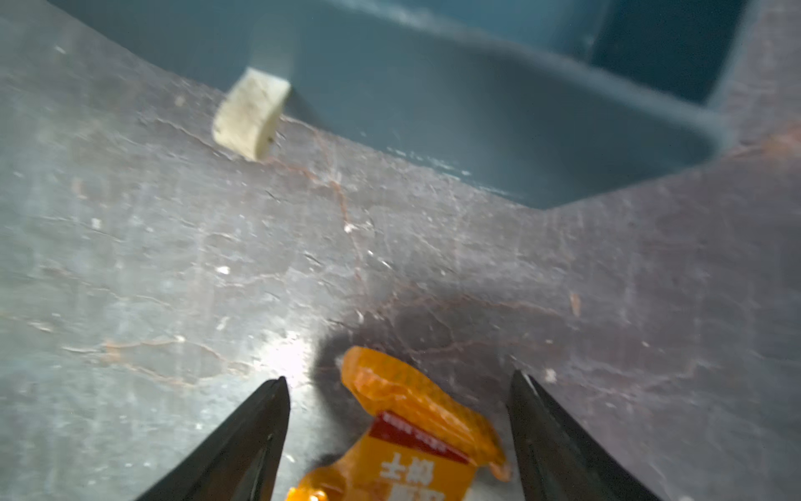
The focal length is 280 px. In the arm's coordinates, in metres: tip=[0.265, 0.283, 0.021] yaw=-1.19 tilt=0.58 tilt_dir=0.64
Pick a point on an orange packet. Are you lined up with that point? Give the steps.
Orange packet: pixel (424, 447)
Going straight down, the gripper lands at: (396, 402)
Gap right in the image: about 0.009 m
Gap up in the image: about -0.011 m
Image right, in the arm's axes = (cos(yaw), sin(yaw)) = (cos(-1.19), sin(-1.19)) = (0.372, -0.928)
Image up, in the arm's axes = (-sin(yaw), cos(yaw)) = (0.928, 0.372)
Move = gap right * image right + gap up * image up = 0.009 * (0.372, -0.928) + (-0.011) * (0.928, 0.372) = (-0.007, -0.012) m
New position = tip + move = (0.265, 0.283) + (-0.007, -0.012) = (0.258, 0.271) m
Distance to move = sqrt((-0.007)^2 + (-0.012)^2) = 0.014 m
Lined up (within 0.02 m)? 0.014 < 0.02, so yes
